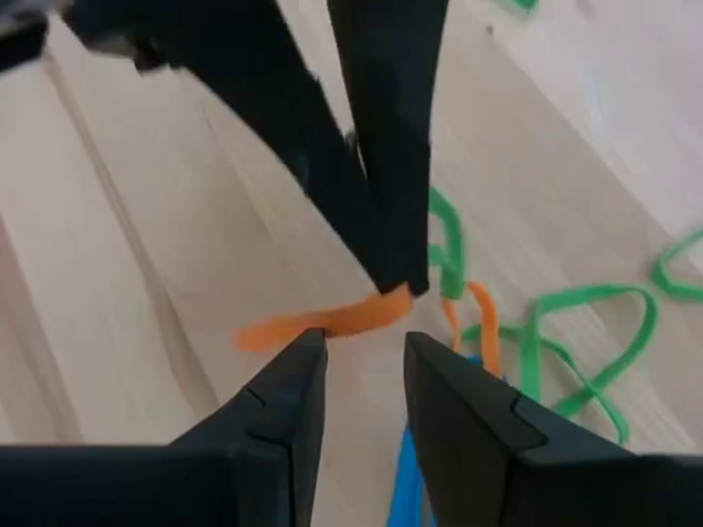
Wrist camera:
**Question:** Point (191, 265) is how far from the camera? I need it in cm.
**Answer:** 18.5

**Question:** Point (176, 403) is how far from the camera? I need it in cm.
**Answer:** 16.8

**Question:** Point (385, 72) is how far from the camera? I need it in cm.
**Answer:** 8.3

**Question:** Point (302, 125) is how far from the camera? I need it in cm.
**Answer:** 8.5

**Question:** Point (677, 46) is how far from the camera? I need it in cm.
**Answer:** 23.4

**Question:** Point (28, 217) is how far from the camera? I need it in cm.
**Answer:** 18.9

